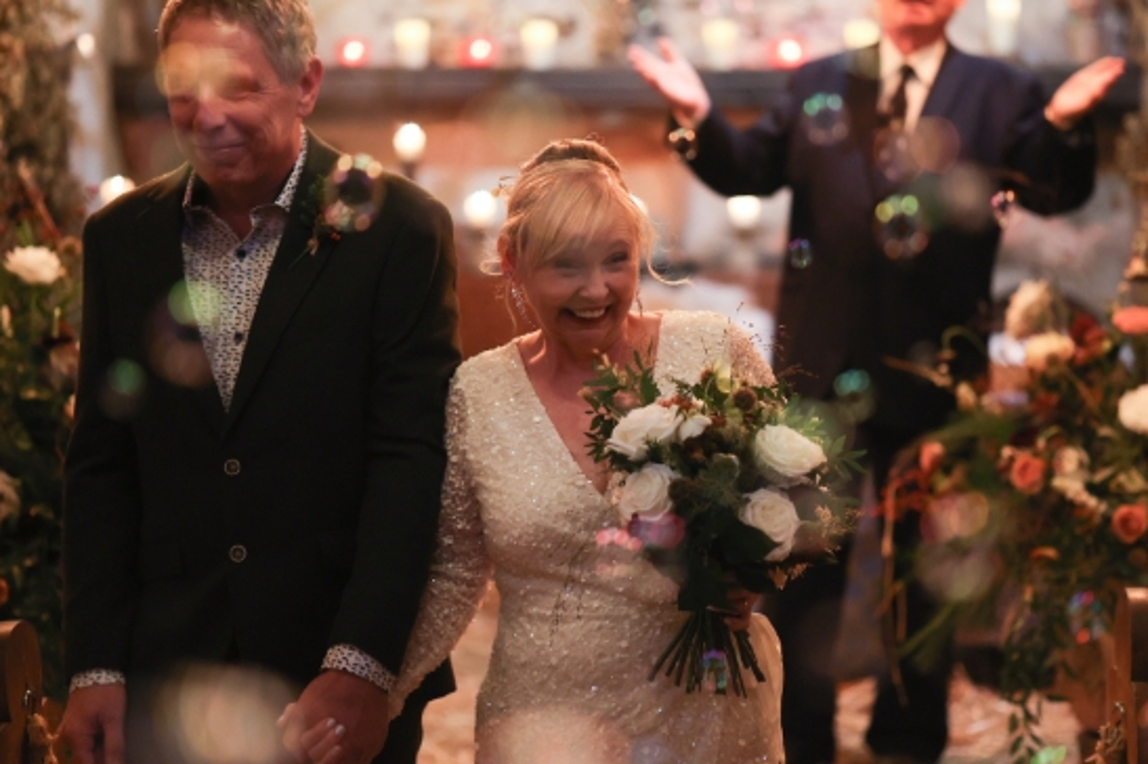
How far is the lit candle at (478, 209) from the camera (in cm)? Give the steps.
Endpoints: (481, 189), (481, 229)
Physical size: about 12.3 cm
Size in the image = 229 - 189 = 40 px
Focal length: about 1720 px
Depth = focal length * physical size / size in the image = 1720 * 12.3 / 40 = 528.9 cm
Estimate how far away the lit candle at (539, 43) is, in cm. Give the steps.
Endpoints: (540, 17), (540, 68)
Physical size: about 21.9 cm
Size in the image = 68 - 17 = 51 px
Depth = focal length * physical size / size in the image = 1720 * 21.9 / 51 = 738.6 cm
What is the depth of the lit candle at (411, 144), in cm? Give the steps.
Endpoints: (411, 121), (411, 162)
Physical size: about 12.3 cm
Size in the image = 162 - 121 = 41 px
Depth = focal length * physical size / size in the image = 1720 * 12.3 / 41 = 516.0 cm
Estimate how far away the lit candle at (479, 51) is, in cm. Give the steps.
Endpoints: (457, 51), (496, 51)
Physical size: about 16.8 cm
Size in the image = 496 - 457 = 39 px
Depth = focal length * physical size / size in the image = 1720 * 16.8 / 39 = 740.9 cm
